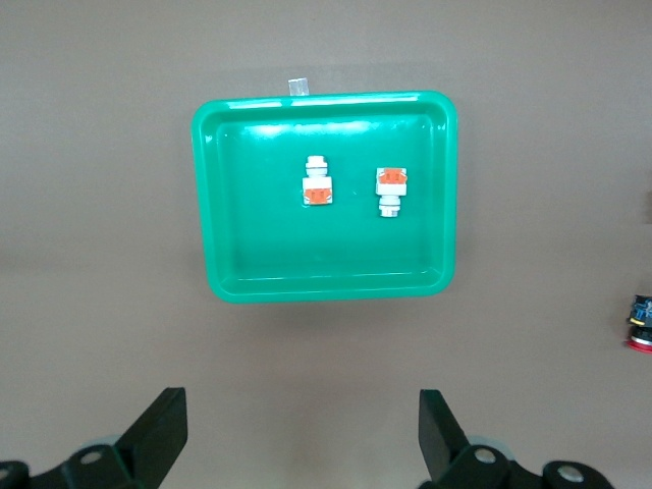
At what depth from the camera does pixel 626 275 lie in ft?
1.83

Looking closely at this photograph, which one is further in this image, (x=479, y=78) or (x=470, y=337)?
(x=470, y=337)

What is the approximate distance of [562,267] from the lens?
0.56 m

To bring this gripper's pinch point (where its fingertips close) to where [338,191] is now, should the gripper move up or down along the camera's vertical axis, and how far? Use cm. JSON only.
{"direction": "up", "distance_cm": 14.1}

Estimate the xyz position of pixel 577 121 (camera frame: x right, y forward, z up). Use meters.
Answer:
(0.327, 0.515, 0.168)

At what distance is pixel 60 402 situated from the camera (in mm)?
601

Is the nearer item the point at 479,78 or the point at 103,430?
the point at 479,78

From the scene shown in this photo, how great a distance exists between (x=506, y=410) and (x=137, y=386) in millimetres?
567

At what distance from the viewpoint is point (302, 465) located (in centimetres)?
62.5

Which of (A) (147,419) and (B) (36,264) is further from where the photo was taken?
(B) (36,264)

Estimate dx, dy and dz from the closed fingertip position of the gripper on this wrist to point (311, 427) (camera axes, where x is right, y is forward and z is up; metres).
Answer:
(-0.017, 0.446, -0.214)

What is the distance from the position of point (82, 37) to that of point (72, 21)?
0.02 m

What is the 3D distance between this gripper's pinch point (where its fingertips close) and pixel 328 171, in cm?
40.1

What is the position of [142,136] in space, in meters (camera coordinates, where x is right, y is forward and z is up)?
(-0.247, 0.518, 0.149)

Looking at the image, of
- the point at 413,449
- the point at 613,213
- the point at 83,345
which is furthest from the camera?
the point at 413,449

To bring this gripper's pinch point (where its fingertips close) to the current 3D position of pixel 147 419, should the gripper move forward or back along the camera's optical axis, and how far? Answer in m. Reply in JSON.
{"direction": "back", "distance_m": 0.040}

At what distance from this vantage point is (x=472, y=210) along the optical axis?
540mm

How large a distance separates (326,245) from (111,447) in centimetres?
44.8

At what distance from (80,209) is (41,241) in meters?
0.08

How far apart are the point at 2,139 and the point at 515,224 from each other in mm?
700

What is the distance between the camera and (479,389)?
597 mm

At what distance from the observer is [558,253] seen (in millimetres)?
552

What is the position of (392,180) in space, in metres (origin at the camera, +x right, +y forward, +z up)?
(0.081, 0.504, 0.087)

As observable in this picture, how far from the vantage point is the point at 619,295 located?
1.857 ft

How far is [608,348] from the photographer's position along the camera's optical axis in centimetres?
58.4

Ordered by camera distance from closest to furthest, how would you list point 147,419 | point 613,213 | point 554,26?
point 147,419
point 554,26
point 613,213

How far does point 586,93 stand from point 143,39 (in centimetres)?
57.2
